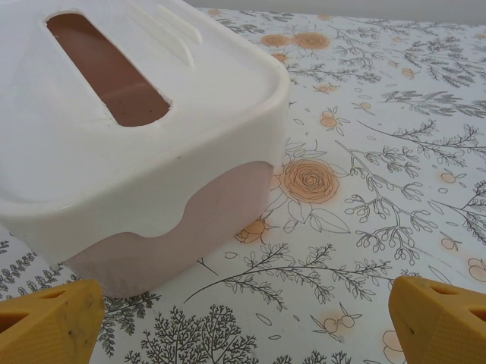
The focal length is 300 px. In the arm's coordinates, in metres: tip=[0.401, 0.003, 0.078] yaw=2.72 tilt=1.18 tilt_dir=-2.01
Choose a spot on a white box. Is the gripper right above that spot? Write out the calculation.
White box: pixel (137, 137)
Going straight down, the gripper lands at: (243, 347)
Gap right in the image ≈ -0.041 m
Gap up in the image ≈ 0.052 m
Image right, in the arm's axes = (cos(yaw), sin(yaw)) = (cos(2.72), sin(2.72)) = (-0.912, 0.409)
Image up, in the arm's axes = (-sin(yaw), cos(yaw)) = (-0.409, -0.912)
Move = gap right × image right + gap up × image up = -0.041 × (-0.912, 0.409) + 0.052 × (-0.409, -0.912) = (0.016, -0.064) m
New position = tip + move = (0.401, 0.003) + (0.016, -0.064) = (0.417, -0.061) m
Length of the move = √(0.016² + (-0.064)²) = 0.066 m
Lined up (within 0.02 m)? 0.066 ≥ 0.02, so no
